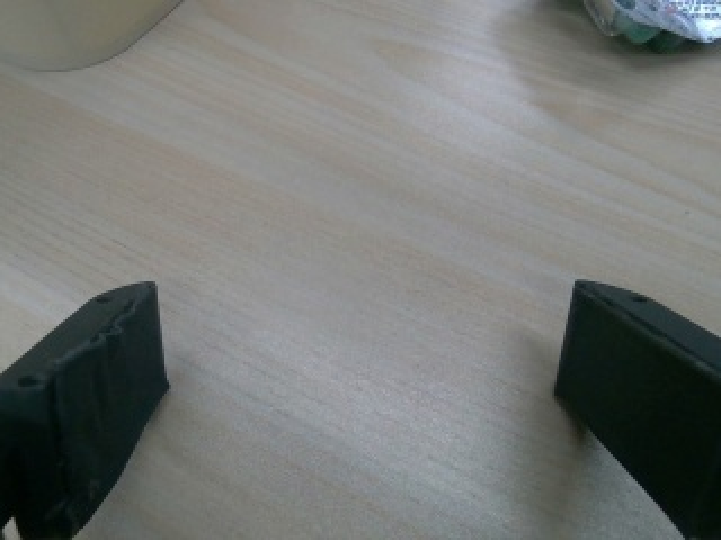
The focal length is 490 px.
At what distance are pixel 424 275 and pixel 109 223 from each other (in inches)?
3.10

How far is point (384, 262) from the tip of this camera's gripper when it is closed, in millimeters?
12

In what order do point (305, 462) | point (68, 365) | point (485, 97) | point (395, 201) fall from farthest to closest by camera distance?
point (485, 97) > point (395, 201) > point (305, 462) > point (68, 365)

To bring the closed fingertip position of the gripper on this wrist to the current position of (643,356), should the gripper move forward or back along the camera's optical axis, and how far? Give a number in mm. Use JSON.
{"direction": "back", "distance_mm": 40}

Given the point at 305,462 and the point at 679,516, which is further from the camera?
the point at 305,462

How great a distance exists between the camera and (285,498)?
0.092 m

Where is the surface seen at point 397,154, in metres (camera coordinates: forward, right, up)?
(0.134, 0.010, 0.031)

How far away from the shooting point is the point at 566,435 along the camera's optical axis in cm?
10.3

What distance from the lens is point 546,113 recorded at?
14.6 centimetres

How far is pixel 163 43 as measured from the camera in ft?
0.489

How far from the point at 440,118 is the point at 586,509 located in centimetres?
10.2

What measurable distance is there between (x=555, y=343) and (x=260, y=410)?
66 mm

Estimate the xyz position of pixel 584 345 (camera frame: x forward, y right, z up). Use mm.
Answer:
(84, 36, -12)

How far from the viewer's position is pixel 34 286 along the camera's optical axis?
0.108 metres

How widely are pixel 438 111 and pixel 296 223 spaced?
0.182 ft

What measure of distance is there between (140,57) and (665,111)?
0.157m

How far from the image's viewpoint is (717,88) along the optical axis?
0.156m

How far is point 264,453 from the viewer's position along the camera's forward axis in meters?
0.096

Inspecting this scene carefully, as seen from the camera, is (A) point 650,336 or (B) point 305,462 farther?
(B) point 305,462

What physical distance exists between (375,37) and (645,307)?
11.9 cm

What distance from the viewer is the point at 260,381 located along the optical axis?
10.2 cm

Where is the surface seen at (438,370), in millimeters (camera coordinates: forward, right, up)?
(107, 16, -21)

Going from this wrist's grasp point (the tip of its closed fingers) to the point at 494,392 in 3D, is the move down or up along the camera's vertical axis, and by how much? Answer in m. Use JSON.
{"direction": "down", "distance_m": 0.019}

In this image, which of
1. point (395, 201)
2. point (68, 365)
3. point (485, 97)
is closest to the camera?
point (68, 365)

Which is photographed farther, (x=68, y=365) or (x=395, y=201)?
(x=395, y=201)

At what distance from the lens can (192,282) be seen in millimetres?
112

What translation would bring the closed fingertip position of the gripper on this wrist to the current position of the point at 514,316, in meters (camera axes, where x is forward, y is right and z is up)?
(0.002, 0.036, -0.004)
